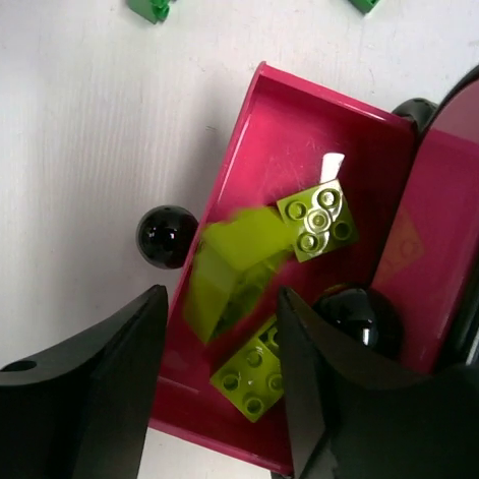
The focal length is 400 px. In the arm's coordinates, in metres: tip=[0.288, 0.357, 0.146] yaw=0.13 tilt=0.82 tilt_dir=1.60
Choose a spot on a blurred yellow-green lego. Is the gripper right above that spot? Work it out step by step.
Blurred yellow-green lego: at (230, 266)
Going straight down, the gripper lands at: (218, 286)
Offset right in the image ≈ 0.004 m
Offset up in the image ≈ 0.009 m
Image right, in the arm's axes = (cos(yaw), sin(yaw)) = (cos(0.13), sin(0.13)) = (0.992, 0.130)
Image up, in the arm's axes = (-sin(yaw), cos(yaw)) = (-0.130, 0.992)
Move = offset right × image right + offset up × image up = 0.004 × (0.992, 0.130) + 0.009 × (-0.130, 0.992) = (0.003, 0.009) m
Target = tip + move = (0.288, 0.357) + (0.003, 0.009) = (0.291, 0.366) m
Distance to move = √(0.003² + 0.009²) = 0.009 m
Lined up (within 0.02 m)? 0.009 < 0.02, so yes
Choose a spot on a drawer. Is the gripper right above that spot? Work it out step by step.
Drawer: at (263, 153)
Going straight down, the gripper lands at: (218, 286)
Offset right in the image ≈ 0.024 m
Offset up in the image ≈ 0.061 m
Image right, in the arm's axes = (cos(yaw), sin(yaw)) = (cos(0.13), sin(0.13)) = (0.992, 0.130)
Image up, in the arm's axes = (-sin(yaw), cos(yaw)) = (-0.130, 0.992)
Move = offset right × image right + offset up × image up = 0.024 × (0.992, 0.130) + 0.061 × (-0.130, 0.992) = (0.016, 0.064) m
Target = tip + move = (0.288, 0.357) + (0.016, 0.064) = (0.304, 0.421) m
Distance to move = √(0.016² + 0.064²) = 0.066 m
Lined up (within 0.02 m)? 0.066 ≥ 0.02, so no
